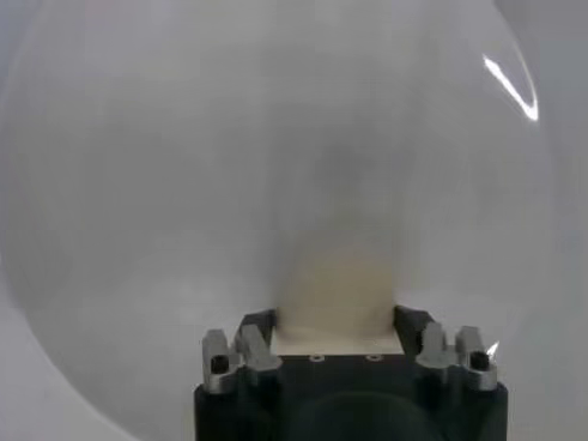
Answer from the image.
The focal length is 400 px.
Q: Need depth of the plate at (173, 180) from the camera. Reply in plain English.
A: Along the camera's viewing axis, the plate at (173, 180) is 21.9 cm out.
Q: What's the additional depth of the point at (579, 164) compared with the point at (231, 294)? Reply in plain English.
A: How much farther the point at (579, 164) is than the point at (231, 294) from the camera: 4.2 cm.
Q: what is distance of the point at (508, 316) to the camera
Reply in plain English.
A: From where the picture was taken, the point at (508, 316) is about 26.5 cm away.
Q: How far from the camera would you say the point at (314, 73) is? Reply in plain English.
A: The camera depth at the point at (314, 73) is 22.9 cm.
